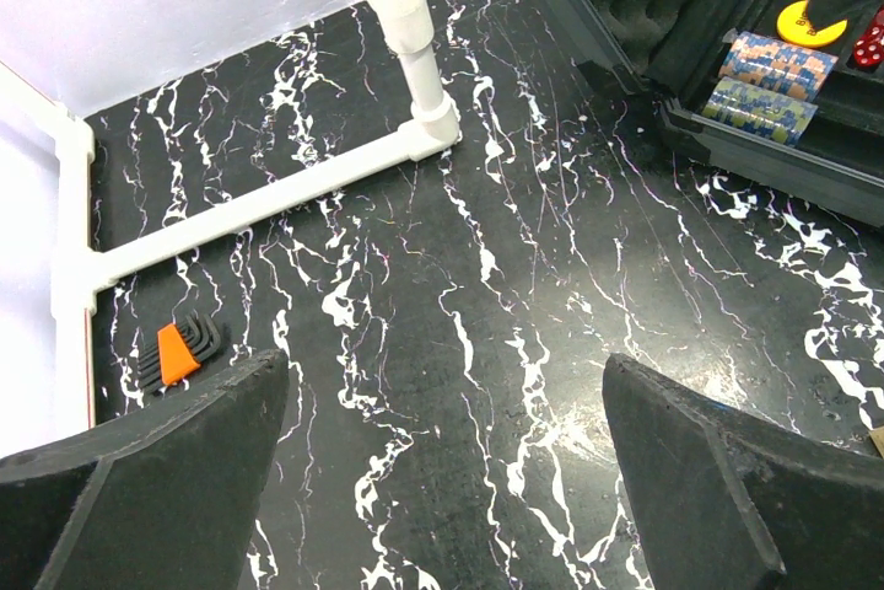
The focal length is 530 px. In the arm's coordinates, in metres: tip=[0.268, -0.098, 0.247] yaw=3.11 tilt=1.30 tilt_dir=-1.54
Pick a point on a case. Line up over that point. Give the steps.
Case: pixel (883, 160)
Going straight down, the gripper lands at: (520, 465)
Error right in the picture ≈ 0.265 m
Error up in the picture ≈ 0.194 m
Picture right, in the arm's axes = (cos(yaw), sin(yaw)) = (cos(3.11), sin(3.11)) = (-1.000, 0.032)
Picture up, in the arm's axes = (-sin(yaw), cos(yaw)) = (-0.032, -1.000)
Move = error right · picture right + error up · picture up = 0.265 · (-1.000, 0.032) + 0.194 · (-0.032, -1.000) = (-0.271, -0.186) m
Goal = tip + move = (0.268, -0.098) + (-0.271, -0.186) = (-0.003, -0.284) m
Distance to move = √((-0.271)² + (-0.186)²) = 0.329 m
Already lined up (within 0.02 m)? 0.329 ≥ 0.02, so no
